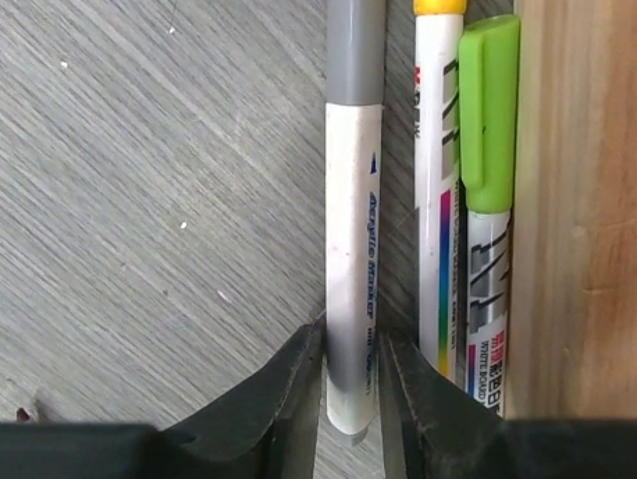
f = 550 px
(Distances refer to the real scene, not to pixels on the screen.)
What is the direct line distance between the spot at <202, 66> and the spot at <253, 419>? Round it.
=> 8 centimeters
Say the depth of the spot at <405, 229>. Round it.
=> 14 centimeters
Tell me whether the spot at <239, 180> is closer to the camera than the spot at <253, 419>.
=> No
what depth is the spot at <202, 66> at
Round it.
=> 13 centimeters
